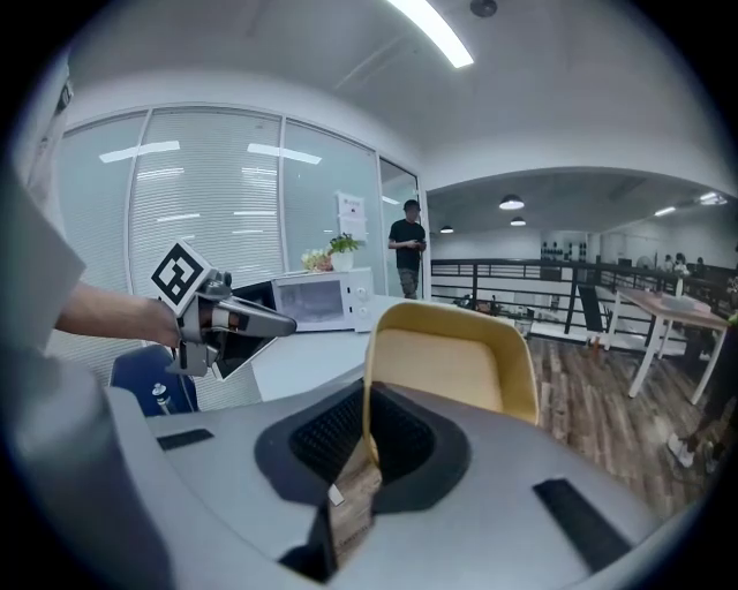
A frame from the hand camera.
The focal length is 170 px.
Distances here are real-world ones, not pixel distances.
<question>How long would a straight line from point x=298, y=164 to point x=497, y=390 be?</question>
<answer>approx. 172.7 centimeters</answer>
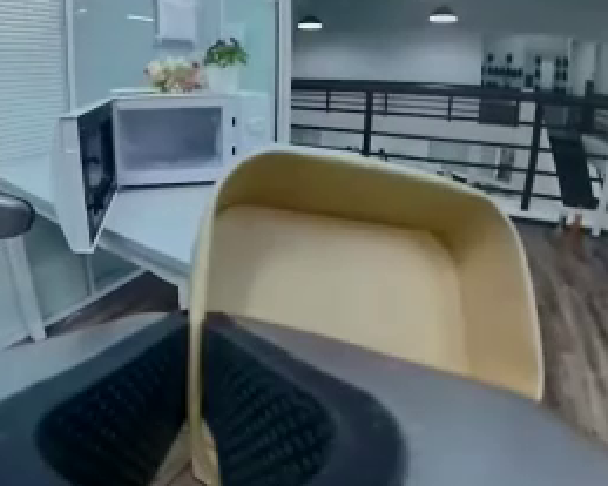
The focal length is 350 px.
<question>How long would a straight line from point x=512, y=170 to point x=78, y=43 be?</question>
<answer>approx. 339.4 centimeters</answer>
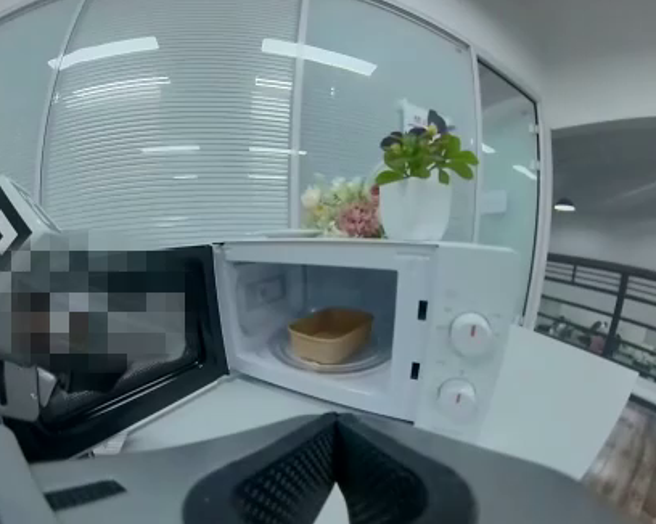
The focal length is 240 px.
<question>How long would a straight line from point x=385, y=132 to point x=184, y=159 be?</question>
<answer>approx. 87.8 centimeters</answer>
